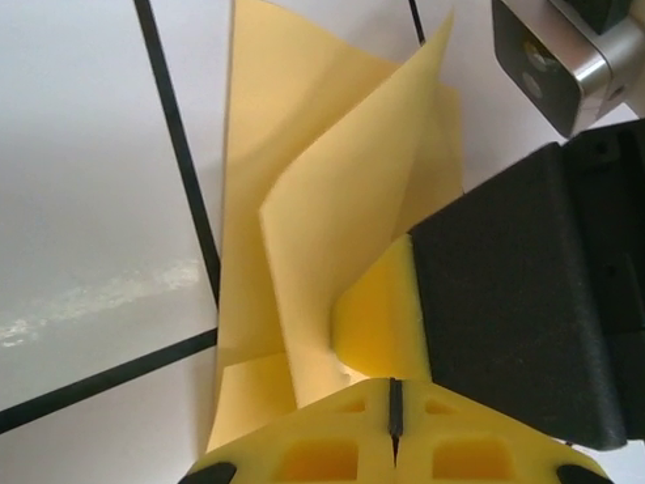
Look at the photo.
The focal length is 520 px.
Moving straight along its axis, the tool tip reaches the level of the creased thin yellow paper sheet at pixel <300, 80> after 8.3 centimeters.
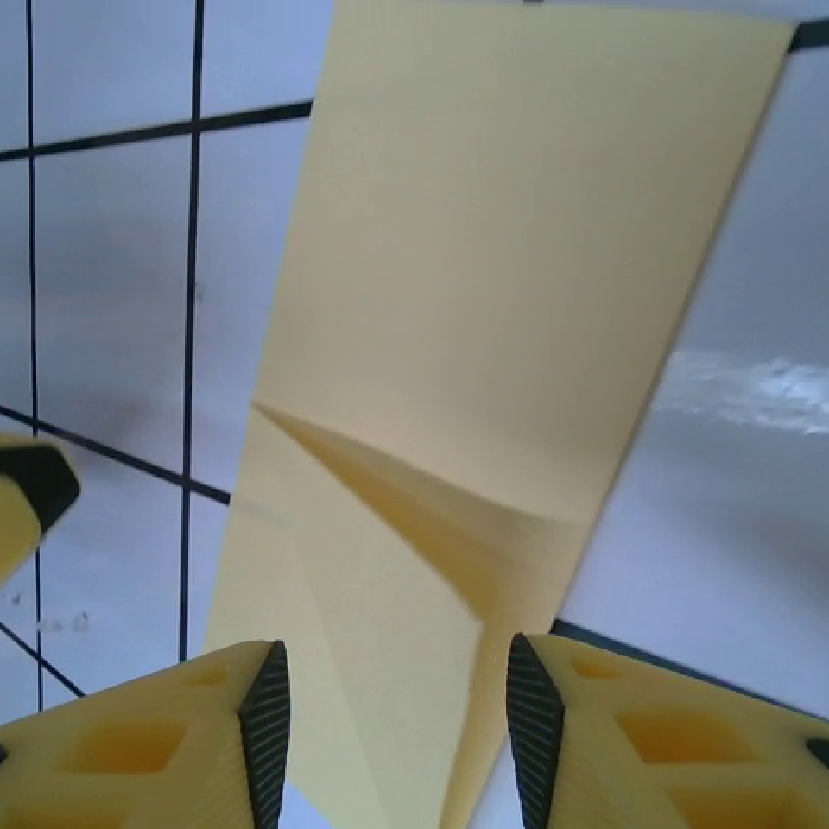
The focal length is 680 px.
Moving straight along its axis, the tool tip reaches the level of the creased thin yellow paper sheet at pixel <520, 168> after 6.5 centimeters.
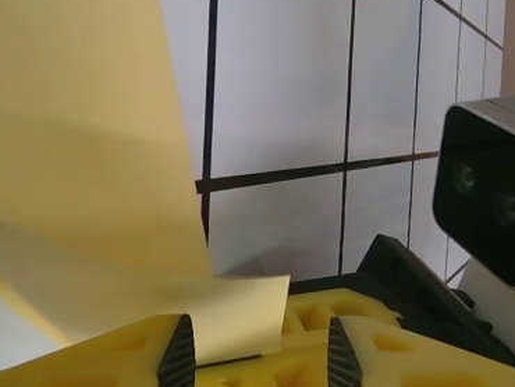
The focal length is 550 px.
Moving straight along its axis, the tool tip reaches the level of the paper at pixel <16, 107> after 3.0 centimeters.
